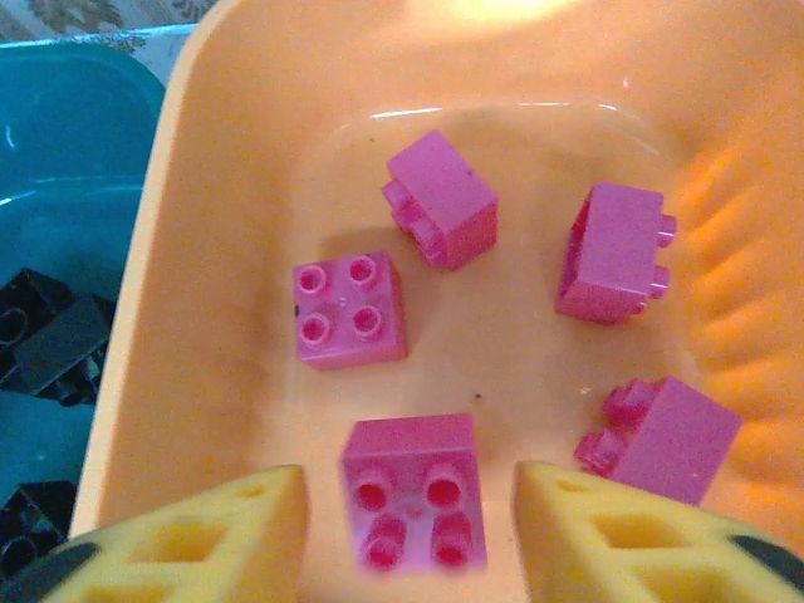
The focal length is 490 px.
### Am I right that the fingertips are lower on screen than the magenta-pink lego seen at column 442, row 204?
Yes.

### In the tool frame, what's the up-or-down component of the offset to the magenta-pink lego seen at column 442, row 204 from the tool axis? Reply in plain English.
Moving 1.4 inches up aligns it.

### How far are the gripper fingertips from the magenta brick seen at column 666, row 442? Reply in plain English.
Around 2.6 inches to the magenta brick seen at column 666, row 442.

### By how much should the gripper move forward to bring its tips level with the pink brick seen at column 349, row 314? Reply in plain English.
2.6 inches along the approach axis.

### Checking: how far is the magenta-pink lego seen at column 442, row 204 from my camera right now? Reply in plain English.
About 5.6 inches from the camera.

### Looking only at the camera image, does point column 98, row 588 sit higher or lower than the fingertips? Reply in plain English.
In the camera image, point column 98, row 588 appears lower than the fingertips.

